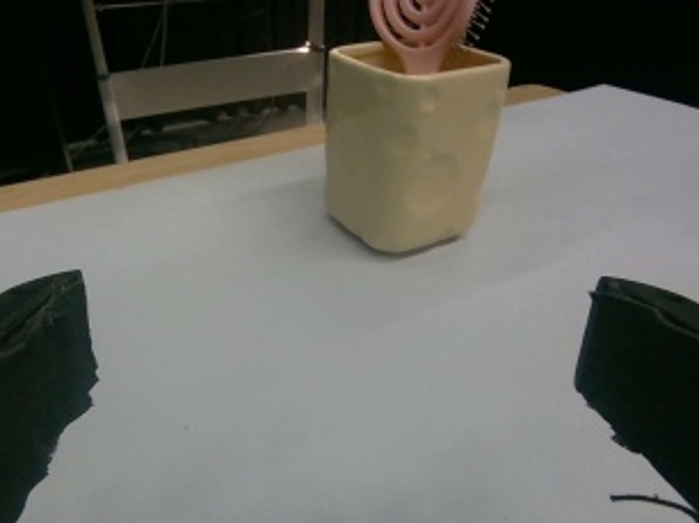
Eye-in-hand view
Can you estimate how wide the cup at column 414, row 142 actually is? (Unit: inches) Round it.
Approx. 4 inches.
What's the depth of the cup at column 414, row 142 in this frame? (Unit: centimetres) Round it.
Approx. 26 centimetres.
